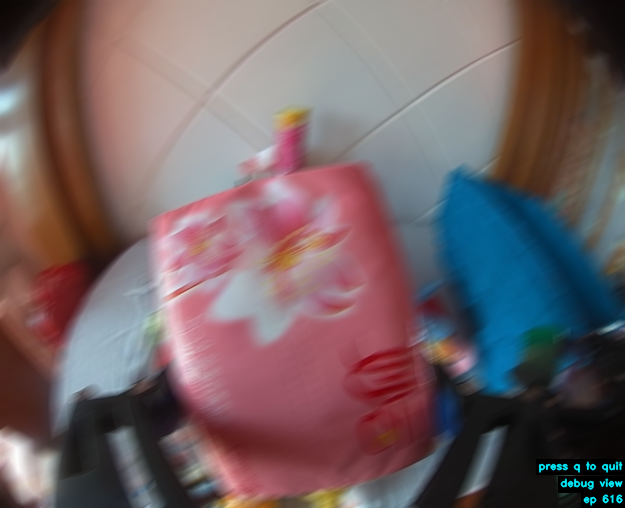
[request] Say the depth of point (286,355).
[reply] 0.072 m.
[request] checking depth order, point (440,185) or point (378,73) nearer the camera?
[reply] Point (378,73).
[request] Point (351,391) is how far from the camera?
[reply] 0.070 m.
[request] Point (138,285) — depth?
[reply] 0.576 m.
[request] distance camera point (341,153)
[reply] 0.697 m.
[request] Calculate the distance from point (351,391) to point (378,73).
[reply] 0.782 m.
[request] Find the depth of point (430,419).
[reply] 0.069 m.
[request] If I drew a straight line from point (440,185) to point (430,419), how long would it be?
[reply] 0.967 m.
